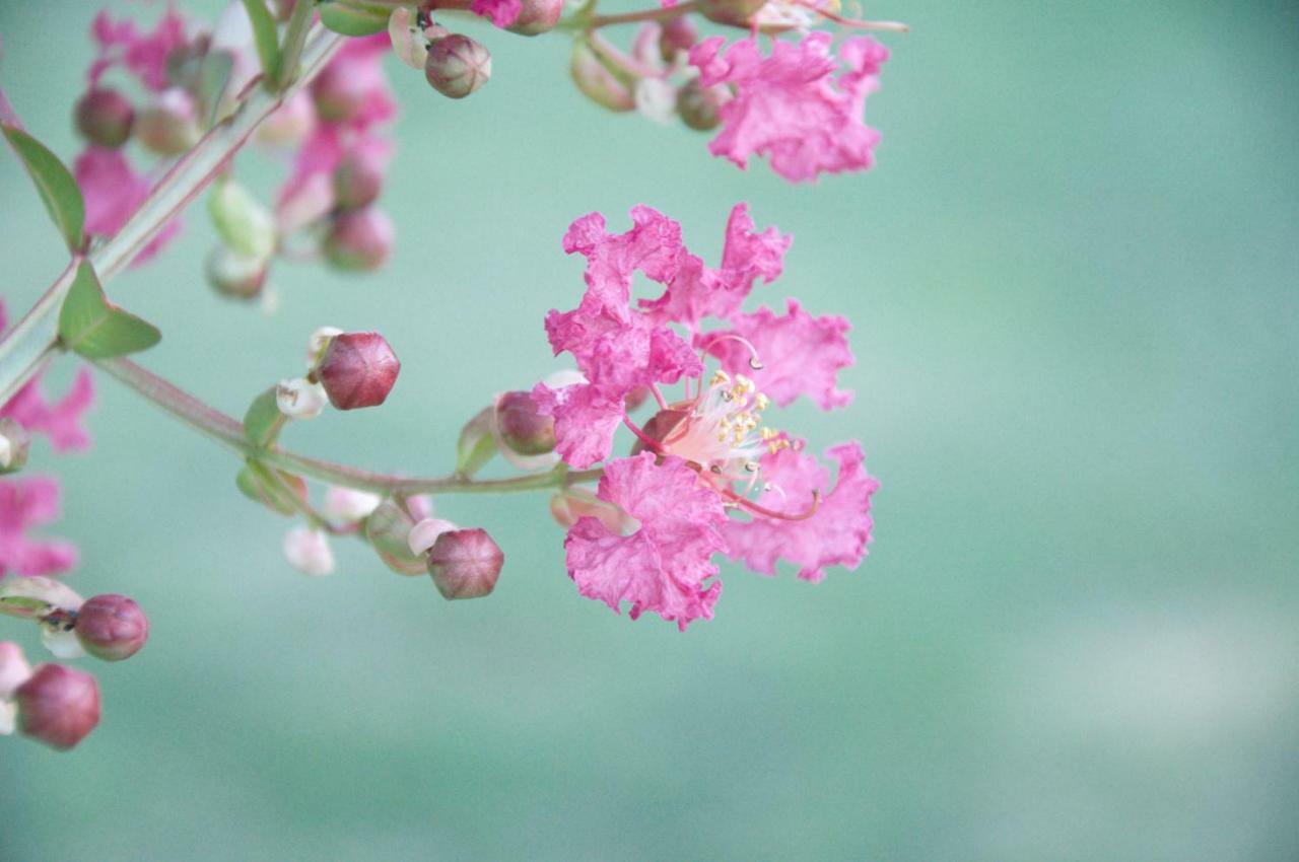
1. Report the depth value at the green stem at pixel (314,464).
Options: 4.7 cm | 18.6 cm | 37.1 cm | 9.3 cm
18.6 cm
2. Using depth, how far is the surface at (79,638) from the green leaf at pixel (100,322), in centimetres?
2.8 cm
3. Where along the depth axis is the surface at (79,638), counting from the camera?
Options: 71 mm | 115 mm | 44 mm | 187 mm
187 mm
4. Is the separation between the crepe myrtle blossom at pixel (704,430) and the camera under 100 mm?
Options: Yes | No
No
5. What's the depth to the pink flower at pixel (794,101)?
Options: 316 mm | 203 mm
203 mm
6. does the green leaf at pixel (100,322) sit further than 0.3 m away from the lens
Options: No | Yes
No
